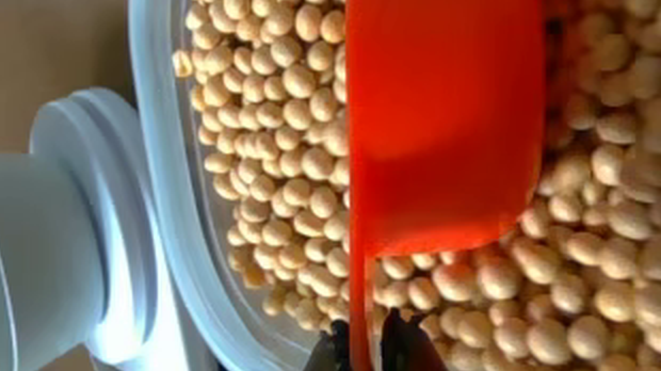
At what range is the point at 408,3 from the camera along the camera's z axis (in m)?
0.093

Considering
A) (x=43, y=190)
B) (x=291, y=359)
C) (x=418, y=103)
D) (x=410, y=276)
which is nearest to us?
(x=418, y=103)

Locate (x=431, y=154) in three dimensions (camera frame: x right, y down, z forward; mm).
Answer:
(14, -4, 96)

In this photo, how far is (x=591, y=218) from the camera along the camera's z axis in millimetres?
107

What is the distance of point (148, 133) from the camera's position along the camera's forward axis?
6.98 inches

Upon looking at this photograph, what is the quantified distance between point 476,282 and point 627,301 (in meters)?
0.030

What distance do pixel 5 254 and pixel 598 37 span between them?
0.275m

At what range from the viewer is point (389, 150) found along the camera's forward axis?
9.4 cm

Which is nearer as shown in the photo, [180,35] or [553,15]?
[553,15]

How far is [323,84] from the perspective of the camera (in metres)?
0.151

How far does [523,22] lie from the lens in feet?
0.321

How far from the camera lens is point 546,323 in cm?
11.5

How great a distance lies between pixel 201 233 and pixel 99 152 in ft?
0.550

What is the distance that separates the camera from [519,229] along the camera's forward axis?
0.389 feet

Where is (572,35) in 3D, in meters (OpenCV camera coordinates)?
(0.037, -0.023, 0.104)

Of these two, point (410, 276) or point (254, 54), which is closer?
point (410, 276)

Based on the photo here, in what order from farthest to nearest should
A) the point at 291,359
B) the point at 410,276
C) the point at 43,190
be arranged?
the point at 43,190, the point at 291,359, the point at 410,276

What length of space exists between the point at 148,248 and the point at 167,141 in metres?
0.160

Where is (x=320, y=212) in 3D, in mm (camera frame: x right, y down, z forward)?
(-2, 6, 153)

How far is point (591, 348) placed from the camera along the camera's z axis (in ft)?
0.355

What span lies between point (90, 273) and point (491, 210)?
0.270 meters

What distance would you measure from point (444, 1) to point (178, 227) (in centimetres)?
10.8

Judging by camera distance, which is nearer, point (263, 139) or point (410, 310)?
point (410, 310)
